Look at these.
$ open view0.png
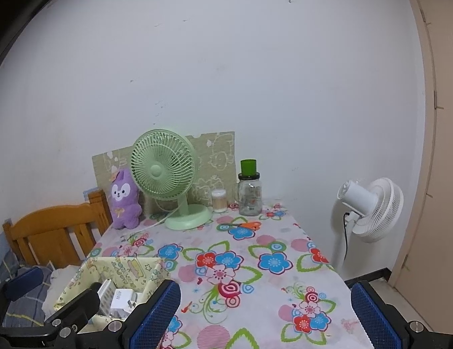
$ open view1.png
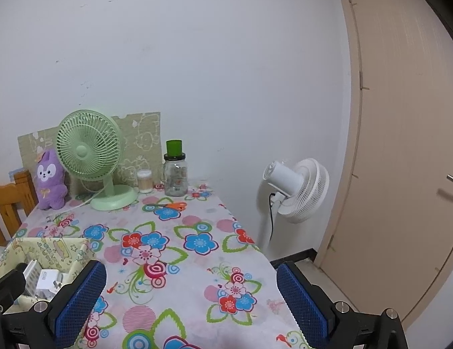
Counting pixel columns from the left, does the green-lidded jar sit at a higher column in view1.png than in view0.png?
no

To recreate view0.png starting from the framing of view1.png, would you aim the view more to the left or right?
left

